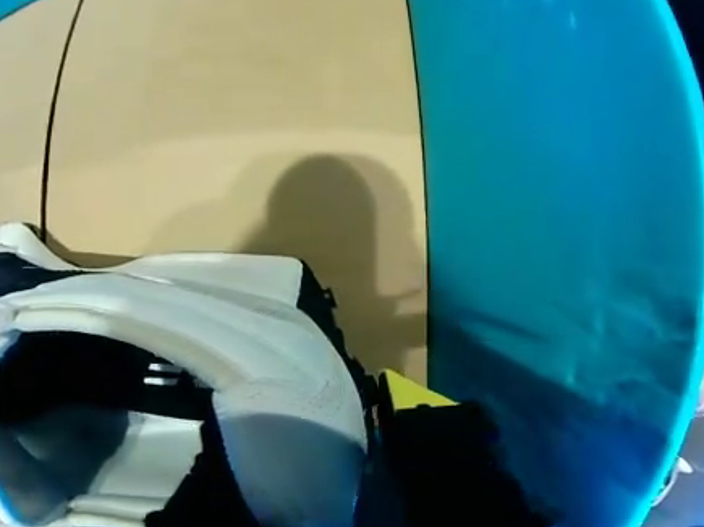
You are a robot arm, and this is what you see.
Input: Relative to the spot at (564, 341), how far back does the spot at (474, 94) sit (inches)? Tell me briefly.
Output: 1.3 inches behind.
Input: Pick the nearer of the spot at (167, 351) and the spot at (371, 185). Tell me briefly.
Output: Should be the spot at (167, 351).
Input: I'd like the distance from the camera to the spot at (465, 110). Measure in inches. Tell me briefly.
Output: Maybe 4.7 inches.
